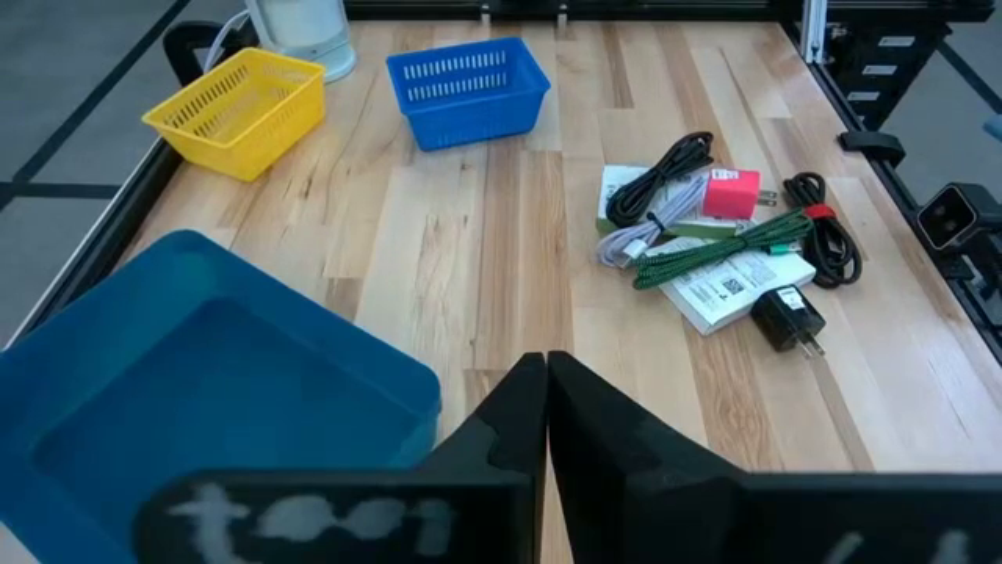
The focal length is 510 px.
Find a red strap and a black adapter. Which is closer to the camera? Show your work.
Red strap: at (819, 210), depth ≈ 44.0 cm
Black adapter: at (788, 318), depth ≈ 36.8 cm
Compare the depths: 36.8 < 44.0
Closer: black adapter
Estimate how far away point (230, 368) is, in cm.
37.9
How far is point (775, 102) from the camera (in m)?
0.590
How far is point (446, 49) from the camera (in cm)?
56.2
